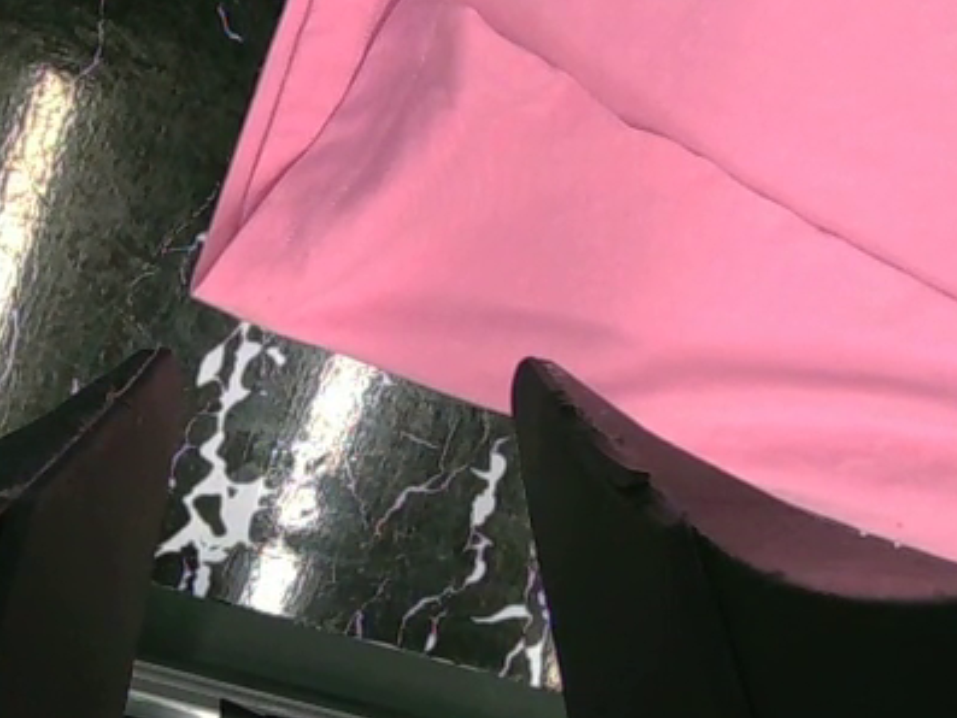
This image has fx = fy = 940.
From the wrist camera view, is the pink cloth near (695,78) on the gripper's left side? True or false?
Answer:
False.
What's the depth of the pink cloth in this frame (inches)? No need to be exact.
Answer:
13 inches.
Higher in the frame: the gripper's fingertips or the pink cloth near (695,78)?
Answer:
The pink cloth near (695,78).
